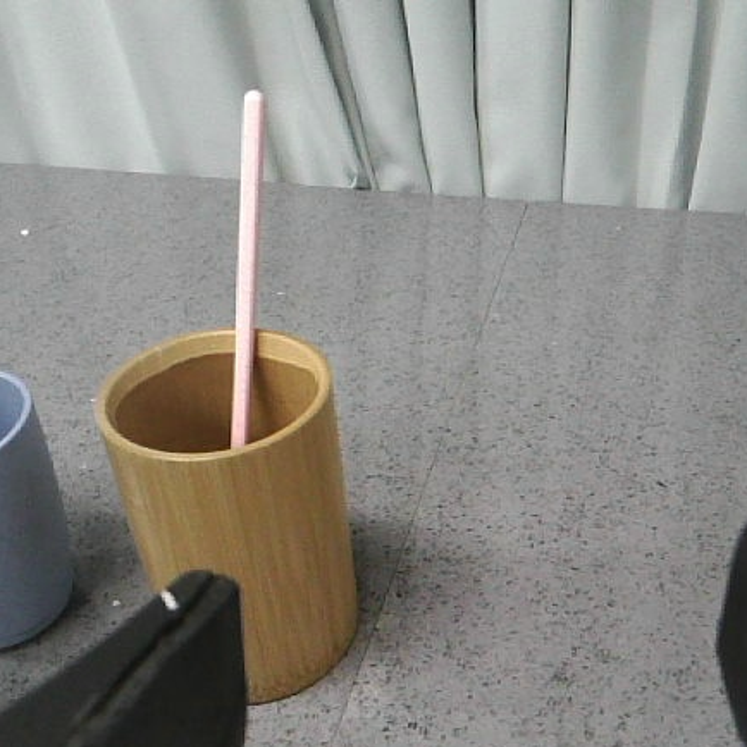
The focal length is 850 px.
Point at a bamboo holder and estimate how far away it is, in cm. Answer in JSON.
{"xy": [252, 515], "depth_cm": 29.1}
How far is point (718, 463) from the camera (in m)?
0.463
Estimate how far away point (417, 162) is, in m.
0.759
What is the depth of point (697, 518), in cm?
42.9
